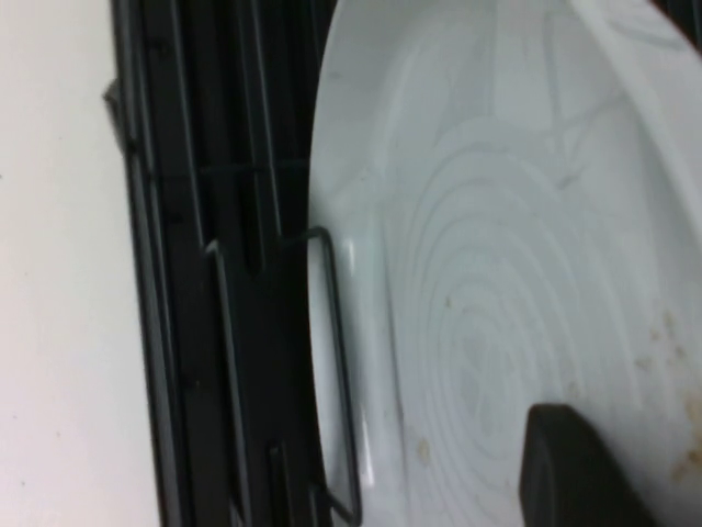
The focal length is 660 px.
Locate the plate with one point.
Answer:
(494, 275)

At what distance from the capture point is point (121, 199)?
26.9 cm
